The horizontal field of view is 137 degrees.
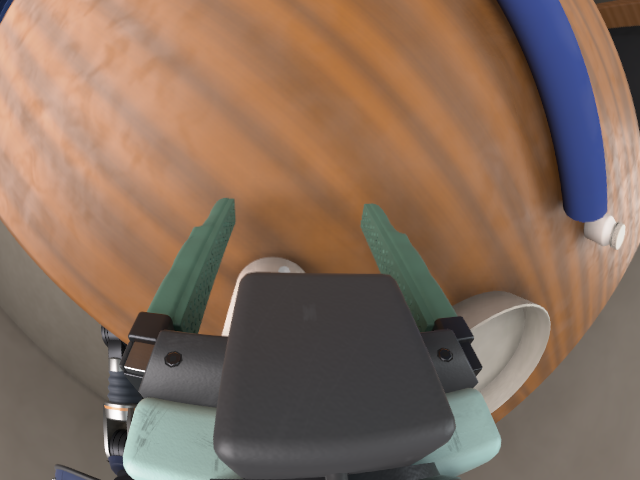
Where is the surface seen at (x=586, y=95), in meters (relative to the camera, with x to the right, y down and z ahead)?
(0.229, -0.124, 0.123)

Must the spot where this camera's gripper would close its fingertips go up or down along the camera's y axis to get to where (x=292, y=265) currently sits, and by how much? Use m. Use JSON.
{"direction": "down", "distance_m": 0.036}

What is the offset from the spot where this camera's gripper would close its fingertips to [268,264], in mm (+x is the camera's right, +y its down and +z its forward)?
(-23, 35, 17)

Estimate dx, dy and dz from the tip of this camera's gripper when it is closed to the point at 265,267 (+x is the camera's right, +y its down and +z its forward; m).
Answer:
(-0.024, 0.036, 0.013)

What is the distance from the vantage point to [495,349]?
0.925 ft

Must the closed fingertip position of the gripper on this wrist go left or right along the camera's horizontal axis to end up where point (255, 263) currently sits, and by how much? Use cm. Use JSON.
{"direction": "left", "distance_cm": 3.4}

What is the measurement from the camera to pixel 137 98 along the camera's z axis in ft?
0.472

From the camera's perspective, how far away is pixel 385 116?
174 mm

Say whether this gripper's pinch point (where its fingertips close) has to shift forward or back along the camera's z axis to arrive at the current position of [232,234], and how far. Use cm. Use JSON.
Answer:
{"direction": "forward", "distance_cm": 2.3}

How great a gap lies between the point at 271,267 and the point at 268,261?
10mm

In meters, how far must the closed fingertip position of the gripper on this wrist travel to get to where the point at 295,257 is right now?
0.048

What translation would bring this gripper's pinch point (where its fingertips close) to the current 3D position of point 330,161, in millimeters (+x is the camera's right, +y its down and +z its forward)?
(20, -37, 14)

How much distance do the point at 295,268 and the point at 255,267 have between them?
2.9cm

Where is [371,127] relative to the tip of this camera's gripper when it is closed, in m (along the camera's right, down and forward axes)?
(0.049, -0.062, 0.009)

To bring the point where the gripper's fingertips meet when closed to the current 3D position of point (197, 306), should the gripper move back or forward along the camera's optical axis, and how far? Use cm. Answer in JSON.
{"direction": "back", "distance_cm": 7.6}

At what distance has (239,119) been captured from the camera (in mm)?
163

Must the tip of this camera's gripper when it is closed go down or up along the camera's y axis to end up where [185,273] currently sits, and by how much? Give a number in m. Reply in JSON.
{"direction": "down", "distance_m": 0.030}

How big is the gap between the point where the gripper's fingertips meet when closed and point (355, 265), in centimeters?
7.2

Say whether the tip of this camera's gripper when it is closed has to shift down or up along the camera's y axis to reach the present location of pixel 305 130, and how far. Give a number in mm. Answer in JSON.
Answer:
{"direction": "up", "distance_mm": 57}
